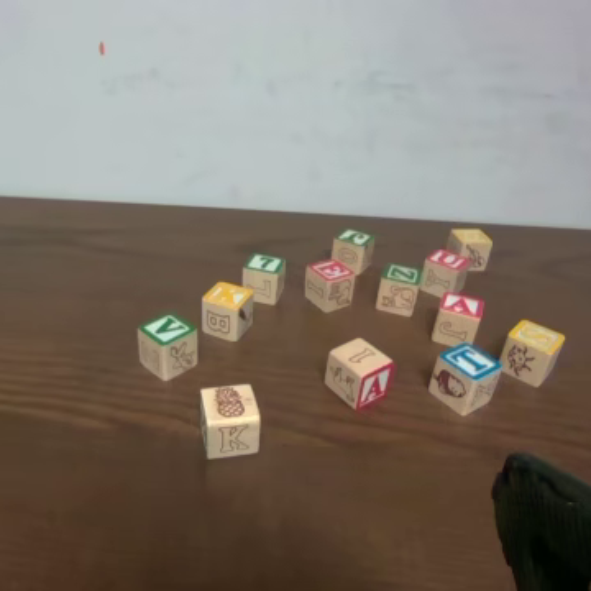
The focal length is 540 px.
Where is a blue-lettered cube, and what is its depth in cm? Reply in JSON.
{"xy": [465, 378], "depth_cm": 33.1}
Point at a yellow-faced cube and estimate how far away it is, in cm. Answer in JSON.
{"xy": [227, 297], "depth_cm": 39.8}
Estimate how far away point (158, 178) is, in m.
0.616
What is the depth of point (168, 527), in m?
0.271
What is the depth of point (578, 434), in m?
0.331
